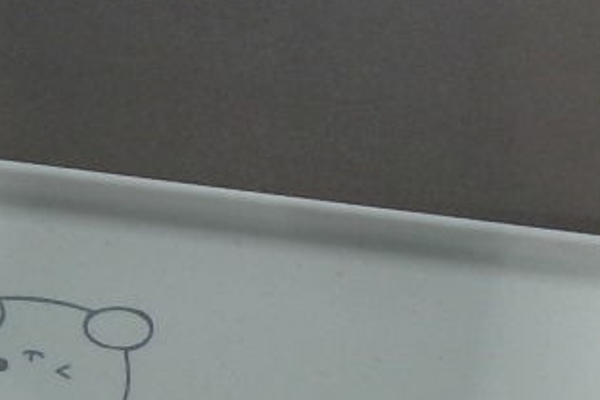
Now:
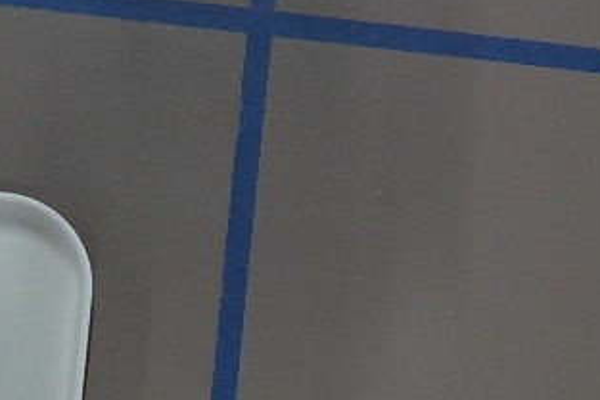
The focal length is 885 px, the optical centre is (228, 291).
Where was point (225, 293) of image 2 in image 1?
out of view
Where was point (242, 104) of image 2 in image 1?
out of view
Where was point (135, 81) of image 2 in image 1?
out of view
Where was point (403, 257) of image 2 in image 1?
out of view
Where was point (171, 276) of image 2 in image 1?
out of view
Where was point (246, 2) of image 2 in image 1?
out of view
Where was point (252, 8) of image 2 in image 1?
out of view
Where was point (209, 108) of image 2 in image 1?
out of view
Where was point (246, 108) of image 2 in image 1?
out of view
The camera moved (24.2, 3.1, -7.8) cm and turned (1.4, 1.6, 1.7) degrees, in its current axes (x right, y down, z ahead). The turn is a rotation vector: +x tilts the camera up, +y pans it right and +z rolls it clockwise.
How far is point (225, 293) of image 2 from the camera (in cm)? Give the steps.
In image 1: out of view, so can't triangulate
Depth ≈ 34.8 cm
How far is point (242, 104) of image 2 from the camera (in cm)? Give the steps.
In image 1: out of view, so can't triangulate
Depth ≈ 35.1 cm
